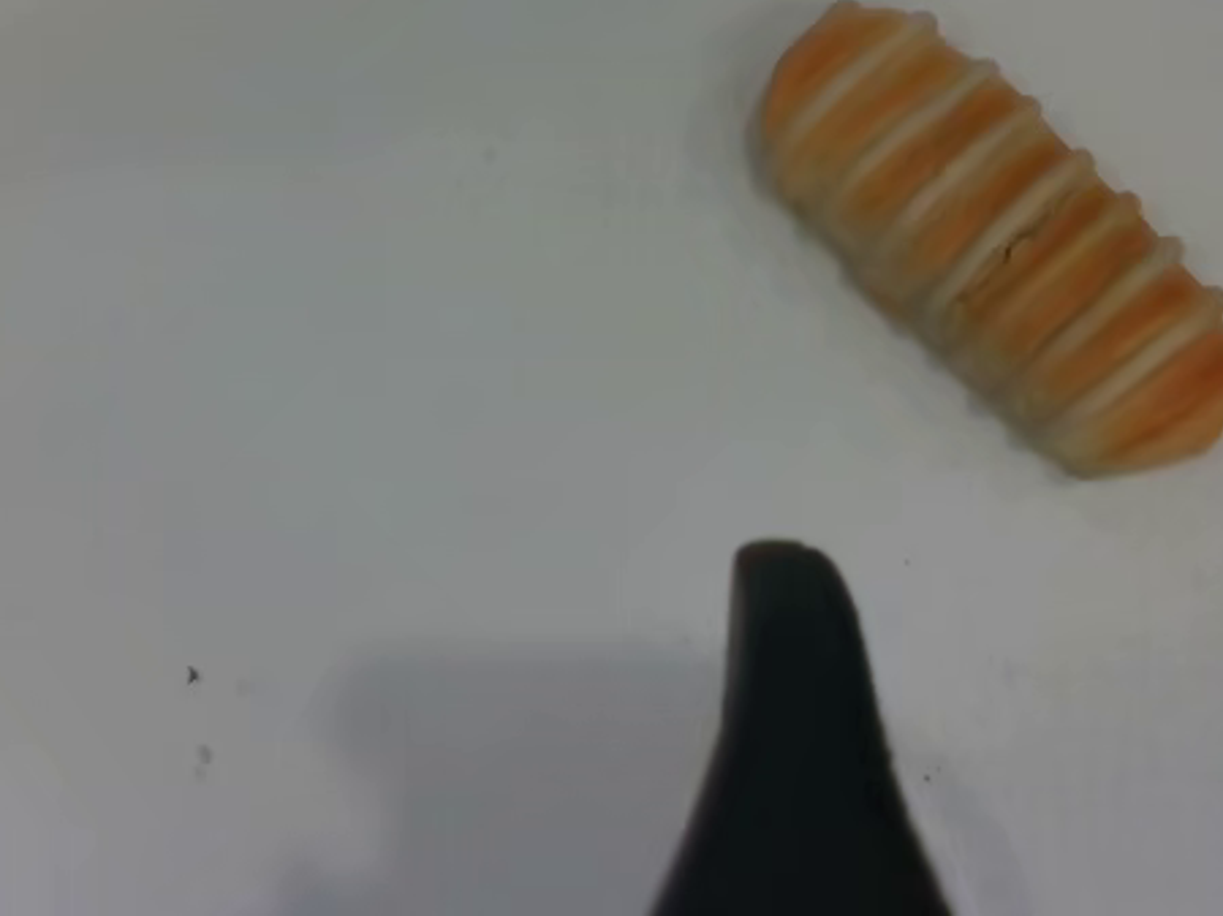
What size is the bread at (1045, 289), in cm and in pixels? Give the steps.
Real size ≈ 14.7 cm
Endpoints: (789, 47), (1210, 445)
Size in the image = √((1210 - 789)² + (445 - 47)²) = 579 px
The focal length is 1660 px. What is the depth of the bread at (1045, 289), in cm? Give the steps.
Distance from the camera = focal length × real size / size in the image = 1660 × 14.7 / 579 = 42.1 cm
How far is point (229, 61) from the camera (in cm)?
48.8
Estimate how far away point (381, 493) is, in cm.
45.2
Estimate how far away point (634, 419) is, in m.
0.455
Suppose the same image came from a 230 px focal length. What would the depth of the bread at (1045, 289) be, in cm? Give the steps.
Distance from the camera = focal length × real size / size in the image = 230 × 14.7 / 579 = 5.8 cm
